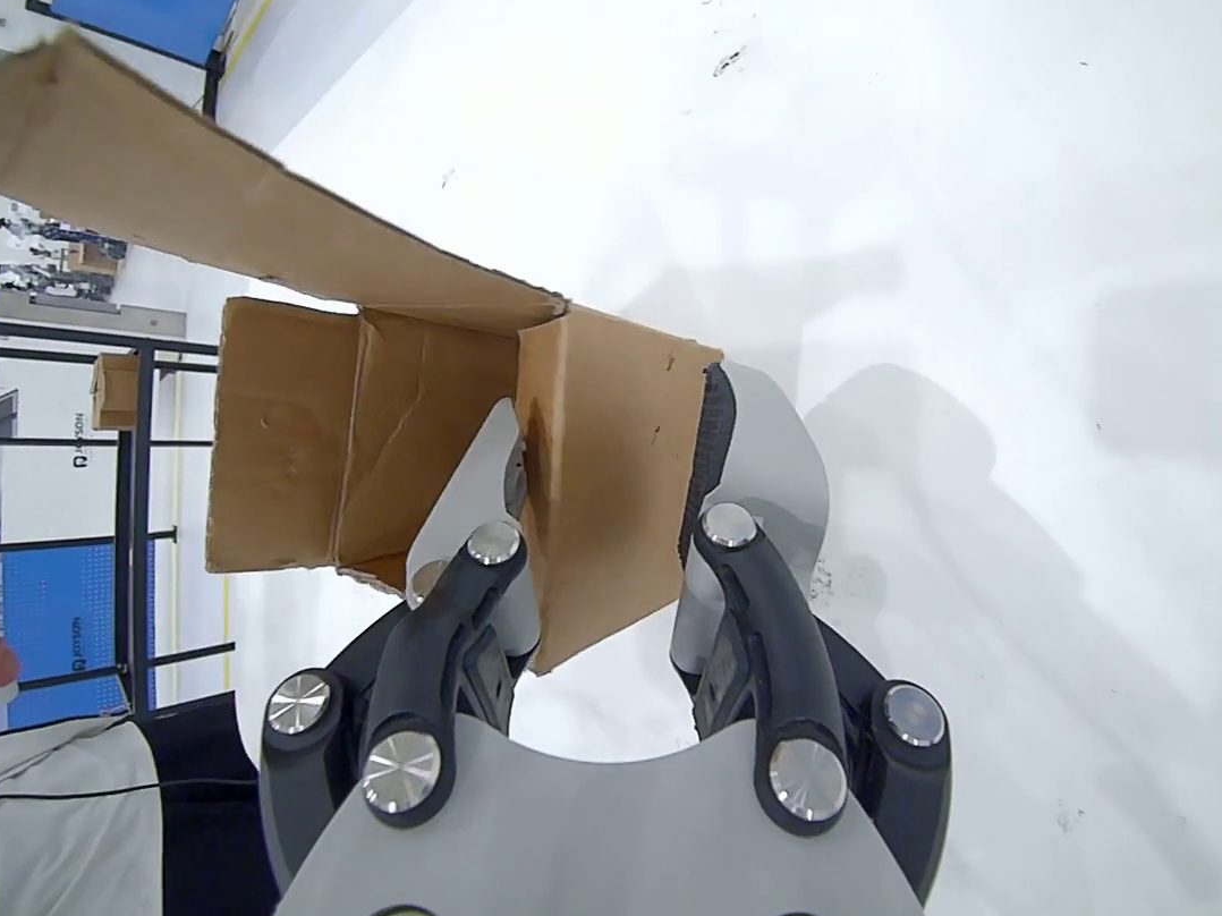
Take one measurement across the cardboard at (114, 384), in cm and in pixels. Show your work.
True size ≈ 15.3 cm
Opposite edges: (114, 354), (114, 430)
Size in pixels = 430 − 354 = 76 px
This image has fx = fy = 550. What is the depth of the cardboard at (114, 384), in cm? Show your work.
Distance from the camera = focal length × true size / size in pixels = 550 × 15.3 / 76 = 110.7 cm
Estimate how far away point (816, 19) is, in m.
0.162
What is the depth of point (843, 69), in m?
0.156
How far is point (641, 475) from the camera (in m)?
0.132
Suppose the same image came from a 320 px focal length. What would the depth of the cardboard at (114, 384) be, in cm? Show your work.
Distance from the camera = focal length × true size / size in pixels = 320 × 15.3 / 76 = 64.4 cm
